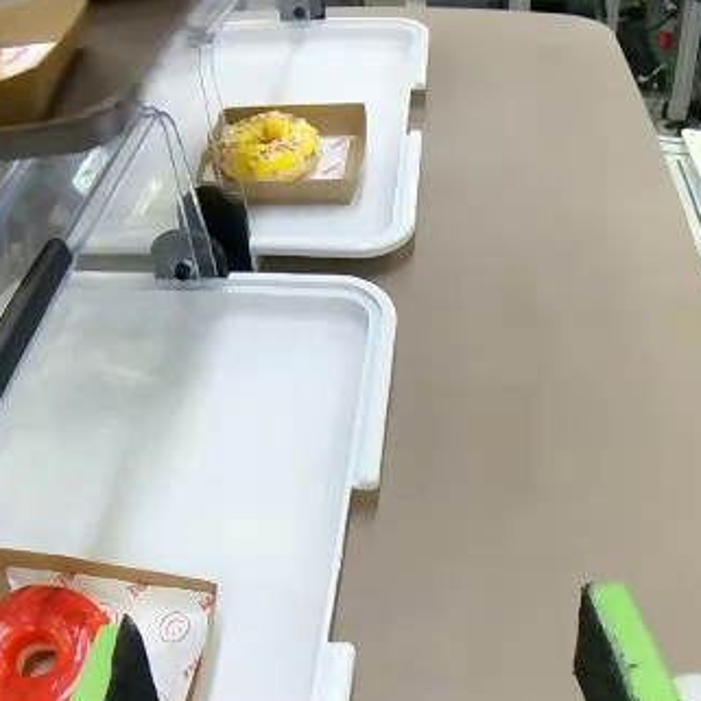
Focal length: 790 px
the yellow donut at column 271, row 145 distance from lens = 27.9 in
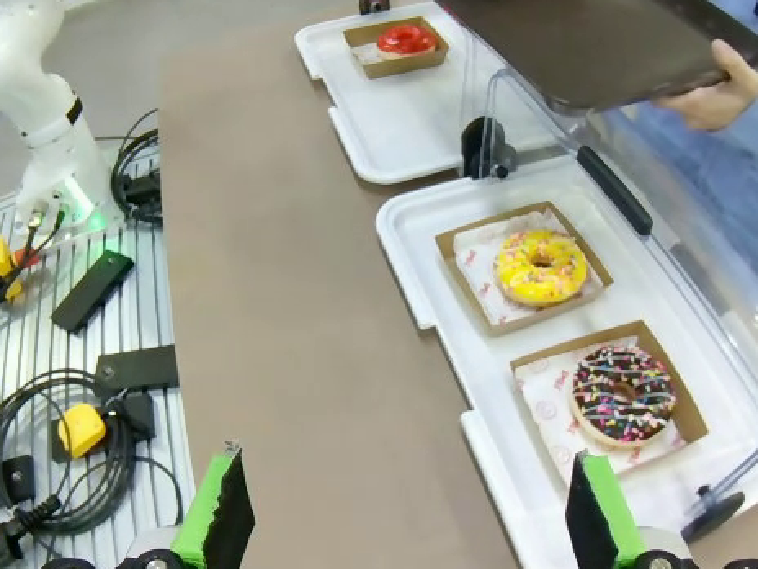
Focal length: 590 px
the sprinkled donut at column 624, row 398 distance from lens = 18.7 in
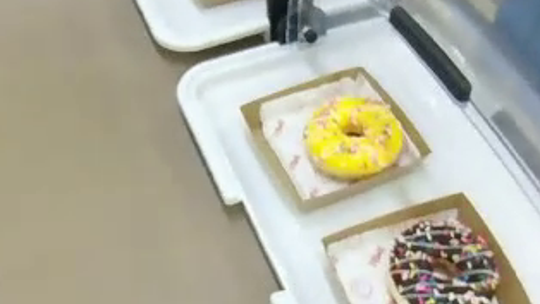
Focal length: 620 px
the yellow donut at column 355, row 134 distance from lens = 23.7 in
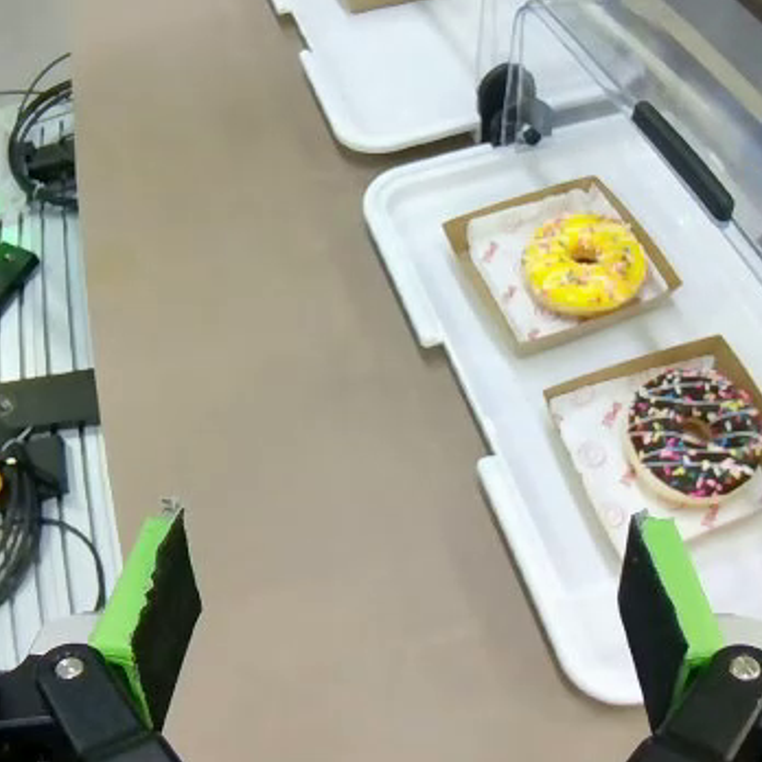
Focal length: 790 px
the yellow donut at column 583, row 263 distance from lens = 23.8 in
